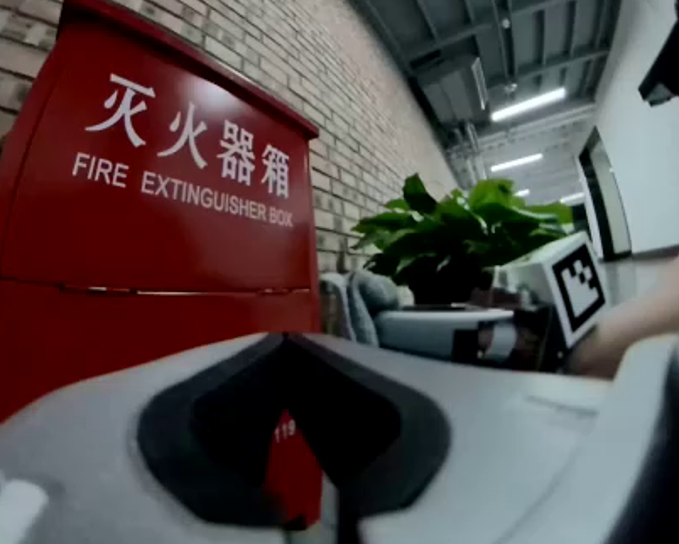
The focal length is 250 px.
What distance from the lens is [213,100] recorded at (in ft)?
0.649

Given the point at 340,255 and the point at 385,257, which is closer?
the point at 385,257

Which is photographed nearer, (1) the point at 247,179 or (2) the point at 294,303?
(1) the point at 247,179

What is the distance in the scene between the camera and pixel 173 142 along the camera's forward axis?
0.539 ft

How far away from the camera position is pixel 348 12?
50.32 inches

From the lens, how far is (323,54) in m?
0.838

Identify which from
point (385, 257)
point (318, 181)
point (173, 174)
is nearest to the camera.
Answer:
point (173, 174)

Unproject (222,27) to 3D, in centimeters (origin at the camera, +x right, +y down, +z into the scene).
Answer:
(-26.1, -60.1, 39.9)

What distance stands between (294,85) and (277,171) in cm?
58.3

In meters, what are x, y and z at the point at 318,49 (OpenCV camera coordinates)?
(-0.037, -0.905, 0.806)

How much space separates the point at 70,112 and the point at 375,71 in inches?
76.04

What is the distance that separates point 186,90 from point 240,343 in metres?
0.235

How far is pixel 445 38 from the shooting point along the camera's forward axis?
79.59 inches

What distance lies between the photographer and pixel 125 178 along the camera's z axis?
133 mm

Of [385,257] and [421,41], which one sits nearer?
[385,257]

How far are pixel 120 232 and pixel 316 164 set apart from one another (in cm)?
65.2

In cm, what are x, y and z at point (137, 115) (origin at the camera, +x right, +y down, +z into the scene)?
(-15.7, -12.0, 13.4)

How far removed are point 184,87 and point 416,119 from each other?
9.337 ft

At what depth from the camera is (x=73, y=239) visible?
0.350 ft

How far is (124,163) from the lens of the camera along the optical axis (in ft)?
0.429

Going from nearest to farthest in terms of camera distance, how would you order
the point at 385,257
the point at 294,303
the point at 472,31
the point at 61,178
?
the point at 61,178 < the point at 294,303 < the point at 385,257 < the point at 472,31

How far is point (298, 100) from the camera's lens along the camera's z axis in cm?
65.6

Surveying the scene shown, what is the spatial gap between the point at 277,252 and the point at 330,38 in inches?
50.03
